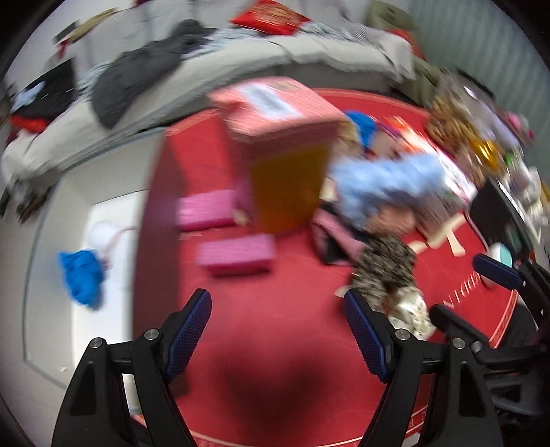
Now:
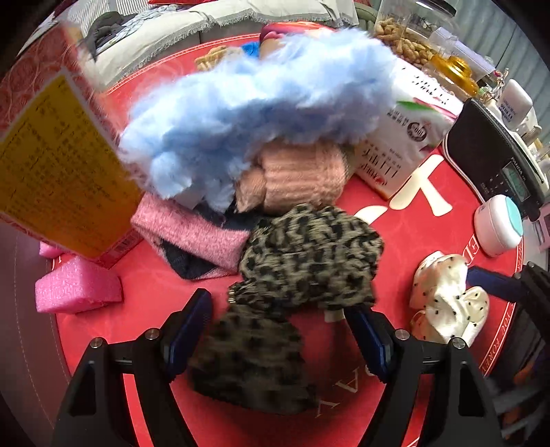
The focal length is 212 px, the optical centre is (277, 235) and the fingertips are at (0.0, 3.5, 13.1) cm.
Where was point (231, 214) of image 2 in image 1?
[363, 232]
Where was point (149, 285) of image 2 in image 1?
[295, 264]
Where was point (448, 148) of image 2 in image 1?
[469, 211]
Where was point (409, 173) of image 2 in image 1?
[441, 226]
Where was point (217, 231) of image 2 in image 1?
[357, 239]
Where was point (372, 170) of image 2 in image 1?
[422, 222]
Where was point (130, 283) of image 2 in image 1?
[279, 261]
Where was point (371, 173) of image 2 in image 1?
[421, 223]
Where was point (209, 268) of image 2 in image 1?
[342, 259]
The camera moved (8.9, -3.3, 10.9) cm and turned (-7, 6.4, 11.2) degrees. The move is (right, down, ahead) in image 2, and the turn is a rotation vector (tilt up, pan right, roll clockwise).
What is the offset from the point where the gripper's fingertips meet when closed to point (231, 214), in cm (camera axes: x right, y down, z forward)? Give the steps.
Match in image 1: (363, 232)
Lens distortion: too large to triangulate
Estimated depth ≈ 11.5 cm
Right of the camera = (x − centre x) × depth ÷ focal length = (231 − 277) × 11.5 ÷ 212 = -2.5 cm
Down from the camera = (y − centre y) × depth ÷ focal length = (214 − 235) × 11.5 ÷ 212 = -1.1 cm
Offset = (right, down, depth) − fingertips = (-2.5, -1.1, 11.5) − (0.0, 3.5, 13.1) = (-2.5, -4.6, -1.6) cm
Would the fingertips close on that exact spot? no
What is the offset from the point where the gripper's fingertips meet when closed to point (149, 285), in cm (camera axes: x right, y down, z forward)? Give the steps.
Match in image 1: (295, 264)
Lens distortion: too large to triangulate
Estimated depth ≈ 12.9 cm
Right of the camera ≈ -9.2 cm
Down from the camera ≈ 3.6 cm
Offset = (right, down, depth) − fingertips = (-9.2, 3.6, 12.9) − (0.0, 3.5, 13.1) = (-9.2, 0.1, -0.2) cm
Would the fingertips close on that exact spot? no
